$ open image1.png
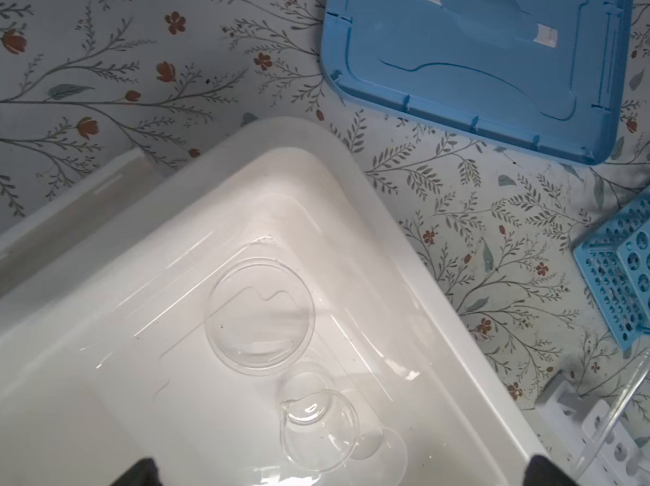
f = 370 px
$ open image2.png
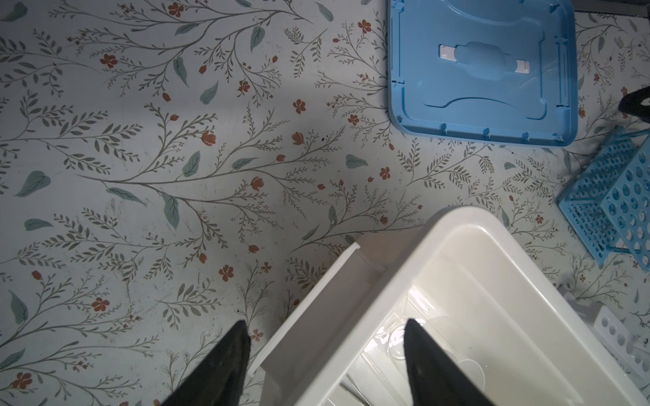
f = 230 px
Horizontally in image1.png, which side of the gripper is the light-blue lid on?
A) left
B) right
B
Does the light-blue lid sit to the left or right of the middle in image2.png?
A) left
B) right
B
